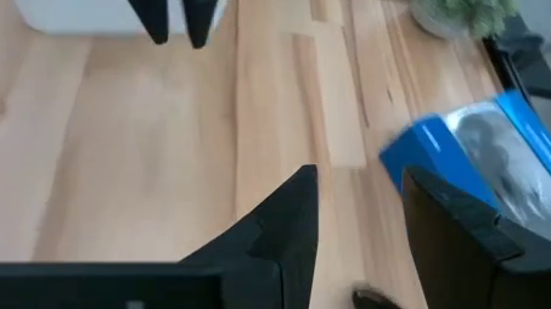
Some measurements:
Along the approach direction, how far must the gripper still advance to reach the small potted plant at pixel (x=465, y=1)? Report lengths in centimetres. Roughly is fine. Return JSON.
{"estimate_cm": 42}

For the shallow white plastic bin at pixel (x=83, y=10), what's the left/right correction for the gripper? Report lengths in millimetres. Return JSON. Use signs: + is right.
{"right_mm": -230}

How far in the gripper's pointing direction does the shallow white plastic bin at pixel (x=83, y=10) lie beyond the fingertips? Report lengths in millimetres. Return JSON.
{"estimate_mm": 260}

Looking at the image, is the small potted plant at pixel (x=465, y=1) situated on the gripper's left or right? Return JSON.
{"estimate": "right"}

